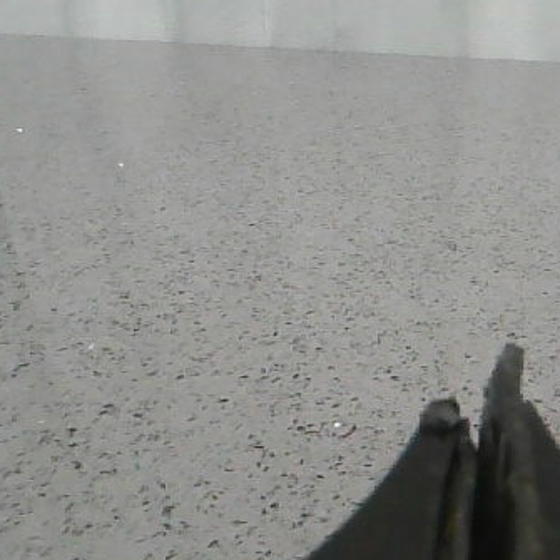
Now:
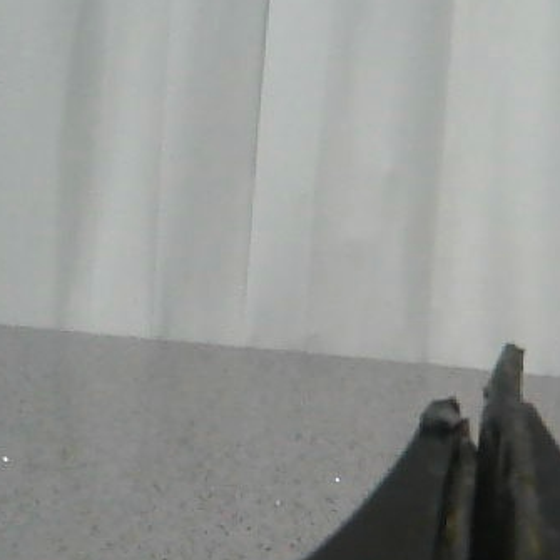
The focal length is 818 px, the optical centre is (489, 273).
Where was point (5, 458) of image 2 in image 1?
[19, 133]
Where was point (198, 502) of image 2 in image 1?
[229, 163]
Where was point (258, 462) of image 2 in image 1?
[291, 133]
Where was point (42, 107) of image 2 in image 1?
out of view
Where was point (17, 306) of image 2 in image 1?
[20, 15]
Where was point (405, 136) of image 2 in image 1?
out of view
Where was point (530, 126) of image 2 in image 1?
out of view
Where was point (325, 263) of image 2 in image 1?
out of view
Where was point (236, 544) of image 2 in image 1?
[274, 193]
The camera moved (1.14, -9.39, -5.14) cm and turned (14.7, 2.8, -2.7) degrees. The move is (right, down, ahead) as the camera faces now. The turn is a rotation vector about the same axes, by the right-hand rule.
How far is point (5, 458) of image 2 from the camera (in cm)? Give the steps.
In image 1: (19, 133)
Lens distortion: too large to triangulate
Estimated depth: about 54.8 cm
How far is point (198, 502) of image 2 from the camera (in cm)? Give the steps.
In image 1: (229, 163)
Lens distortion: small
Without the rotation = (229, 163) rotated by (-14.7, -2.8, 2.7) degrees = (186, 361)
Disparity in y = 361 - 502 = -141 px
Pixels from centre = 361 - 273 = 88 px
Depth = (focal length * move down - pixels from centre * move ahead) / disparity = (818 * (-9.39) - 88 * (-5.14)) / (-141) = (-7681.02 - (-452.32)) / (-141) = -7228.7 / (-141) = 51.3 cm
